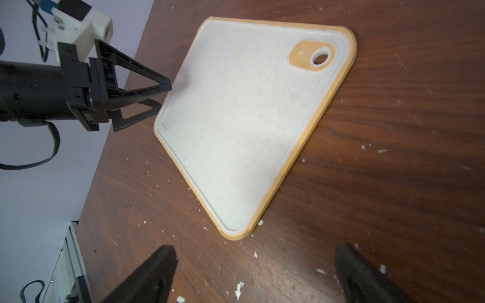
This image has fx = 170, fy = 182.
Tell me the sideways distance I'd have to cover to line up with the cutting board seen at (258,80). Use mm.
I'd say 10 mm to the right.

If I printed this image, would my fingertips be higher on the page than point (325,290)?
Yes.

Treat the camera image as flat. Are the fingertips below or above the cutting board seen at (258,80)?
In the camera image, the fingertips are below the cutting board seen at (258,80).

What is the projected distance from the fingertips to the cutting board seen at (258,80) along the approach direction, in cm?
Around 13.5 cm forward.

